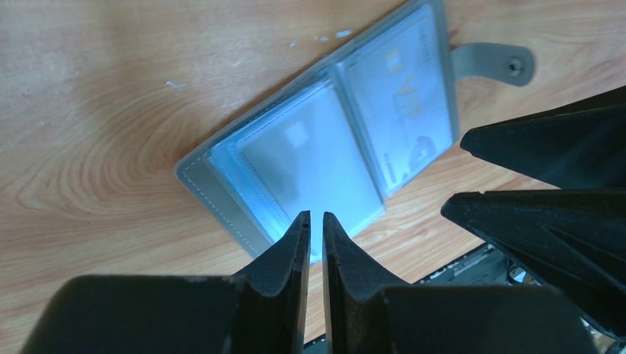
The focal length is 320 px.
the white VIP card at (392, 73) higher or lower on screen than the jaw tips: higher
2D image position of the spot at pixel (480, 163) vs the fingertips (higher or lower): higher
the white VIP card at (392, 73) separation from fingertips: 3 inches
